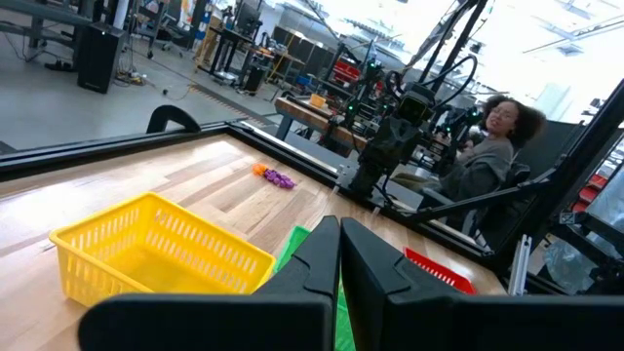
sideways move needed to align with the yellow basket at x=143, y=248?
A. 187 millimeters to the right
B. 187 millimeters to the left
B. 187 millimeters to the left
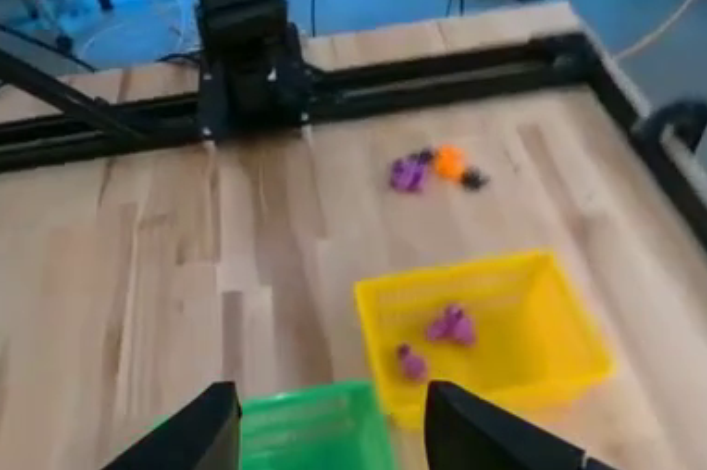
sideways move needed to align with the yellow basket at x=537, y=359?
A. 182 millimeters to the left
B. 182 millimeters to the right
B. 182 millimeters to the right
